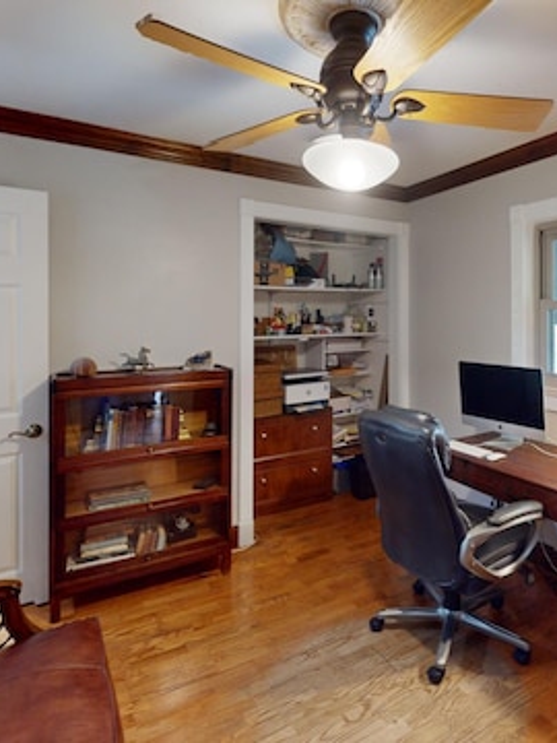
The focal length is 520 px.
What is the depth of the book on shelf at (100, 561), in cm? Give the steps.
Opposite edges: (65, 565), (134, 556)
Actual span ≈ 33.9 cm
Span in the image = √((134 − 65)² + (565 − 556)²) = 70 px
Distance = focal length × actual span ÷ span in the image = 520 × 33.9 ÷ 70 = 251.8 cm
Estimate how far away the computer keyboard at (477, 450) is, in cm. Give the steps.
Opposite edges: (448, 442), (505, 457)
Actual span ≈ 29.7 cm
Span in the image = √((505 − 448)² + (457 − 442)²) = 59 px
Distance = focal length × actual span ÷ span in the image = 520 × 29.7 ÷ 59 = 261.8 cm
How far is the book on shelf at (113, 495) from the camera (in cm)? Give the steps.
Opposite edges: (86, 501), (150, 491)
Actual span ≈ 33.3 cm
Span in the image = √((150 − 86)² + (501 − 491)²) = 65 px
Distance = focal length × actual span ÷ span in the image = 520 × 33.3 ÷ 65 = 266.4 cm
